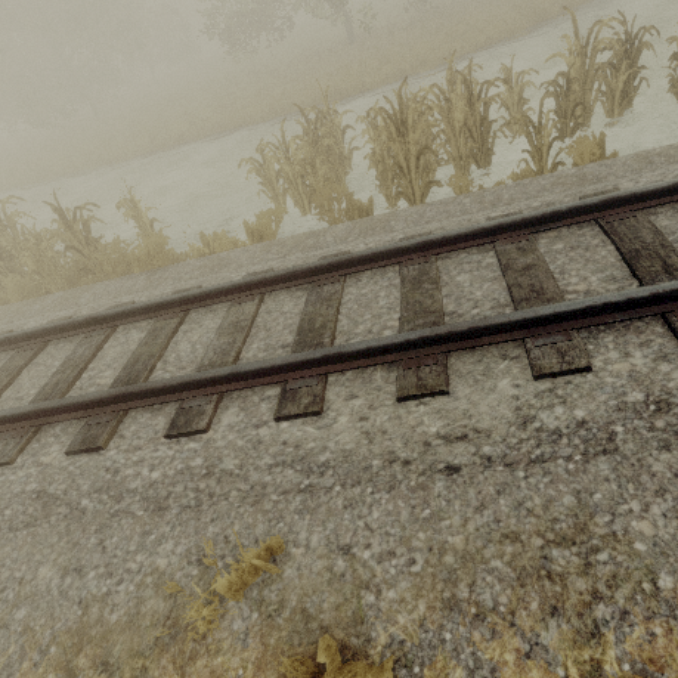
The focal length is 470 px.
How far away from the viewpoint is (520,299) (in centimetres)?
386

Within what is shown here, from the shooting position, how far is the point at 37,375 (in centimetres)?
578

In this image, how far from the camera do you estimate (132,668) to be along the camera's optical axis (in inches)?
117

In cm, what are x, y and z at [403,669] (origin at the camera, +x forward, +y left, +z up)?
(247, -35, -170)

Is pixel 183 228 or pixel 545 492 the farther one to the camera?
pixel 183 228

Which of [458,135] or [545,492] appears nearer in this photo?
[545,492]

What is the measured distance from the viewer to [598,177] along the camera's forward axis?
5371mm

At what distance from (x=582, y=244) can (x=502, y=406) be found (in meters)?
2.08

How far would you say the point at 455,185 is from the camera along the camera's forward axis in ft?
21.9

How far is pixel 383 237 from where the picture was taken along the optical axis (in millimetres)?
5693

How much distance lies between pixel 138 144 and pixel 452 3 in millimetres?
16719

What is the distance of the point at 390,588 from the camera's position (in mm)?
2693

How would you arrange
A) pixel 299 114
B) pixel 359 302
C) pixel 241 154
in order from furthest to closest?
pixel 299 114 > pixel 241 154 > pixel 359 302

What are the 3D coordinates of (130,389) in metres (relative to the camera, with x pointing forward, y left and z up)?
(4.44, 1.85, -0.44)

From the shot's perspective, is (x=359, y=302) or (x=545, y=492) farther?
(x=359, y=302)

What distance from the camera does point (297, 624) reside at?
277cm

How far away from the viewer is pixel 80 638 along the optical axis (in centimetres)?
320

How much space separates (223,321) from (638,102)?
9.07 metres

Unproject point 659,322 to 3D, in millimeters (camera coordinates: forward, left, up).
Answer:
(3235, -2331, 124)

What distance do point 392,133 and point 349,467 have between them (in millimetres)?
5353

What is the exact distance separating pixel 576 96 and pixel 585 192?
147 inches

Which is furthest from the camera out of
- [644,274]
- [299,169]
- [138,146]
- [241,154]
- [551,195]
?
[138,146]
